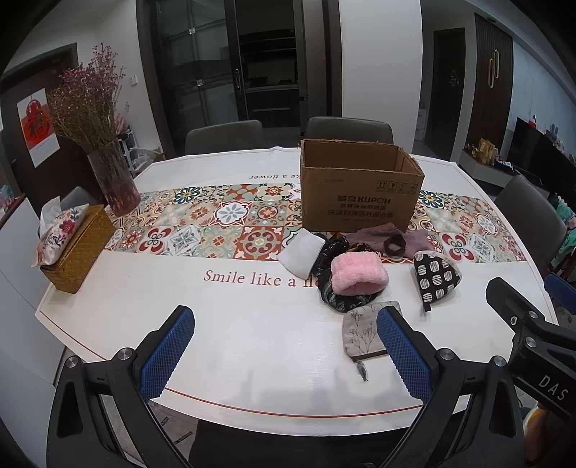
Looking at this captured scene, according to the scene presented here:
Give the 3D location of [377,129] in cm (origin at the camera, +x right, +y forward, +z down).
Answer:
(38.9, 78.3, -48.8)

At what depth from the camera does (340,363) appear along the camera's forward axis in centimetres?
27.6

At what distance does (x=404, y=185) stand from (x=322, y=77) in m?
1.518

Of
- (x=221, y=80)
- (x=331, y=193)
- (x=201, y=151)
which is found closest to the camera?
(x=331, y=193)

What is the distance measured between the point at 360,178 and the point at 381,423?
1.273 ft

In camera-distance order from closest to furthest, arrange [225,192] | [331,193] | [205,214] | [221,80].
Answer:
[331,193]
[205,214]
[225,192]
[221,80]

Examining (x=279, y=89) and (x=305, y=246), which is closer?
(x=305, y=246)

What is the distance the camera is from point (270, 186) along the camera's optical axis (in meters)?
0.621

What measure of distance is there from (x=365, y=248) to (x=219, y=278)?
27.8 cm

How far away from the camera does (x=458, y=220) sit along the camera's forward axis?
47.1cm

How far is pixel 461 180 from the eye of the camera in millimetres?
631

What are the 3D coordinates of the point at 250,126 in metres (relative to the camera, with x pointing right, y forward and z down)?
(-0.147, 0.835, -0.501)

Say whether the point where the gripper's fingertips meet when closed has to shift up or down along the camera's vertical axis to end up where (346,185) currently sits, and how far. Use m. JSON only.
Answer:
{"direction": "up", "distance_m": 0.140}

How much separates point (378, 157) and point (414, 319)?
14.42 inches

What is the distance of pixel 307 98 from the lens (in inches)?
60.31

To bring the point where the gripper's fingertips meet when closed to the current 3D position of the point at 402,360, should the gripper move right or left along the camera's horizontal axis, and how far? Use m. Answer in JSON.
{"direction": "right", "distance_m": 0.051}

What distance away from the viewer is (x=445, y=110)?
215.3cm

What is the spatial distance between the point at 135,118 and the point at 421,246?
2307mm

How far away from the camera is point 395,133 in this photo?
4.575 ft

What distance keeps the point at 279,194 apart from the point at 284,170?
150 mm

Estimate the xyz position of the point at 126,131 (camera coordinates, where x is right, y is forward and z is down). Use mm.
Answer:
(-1499, 1488, -1072)

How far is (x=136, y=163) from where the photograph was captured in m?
1.605

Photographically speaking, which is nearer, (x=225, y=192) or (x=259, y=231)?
(x=259, y=231)

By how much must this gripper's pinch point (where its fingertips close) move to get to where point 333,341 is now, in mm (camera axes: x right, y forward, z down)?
(72, 171, 108)

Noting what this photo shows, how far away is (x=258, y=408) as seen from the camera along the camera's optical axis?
9.31 inches

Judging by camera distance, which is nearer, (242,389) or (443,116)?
(242,389)

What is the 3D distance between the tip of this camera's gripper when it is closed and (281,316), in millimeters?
222
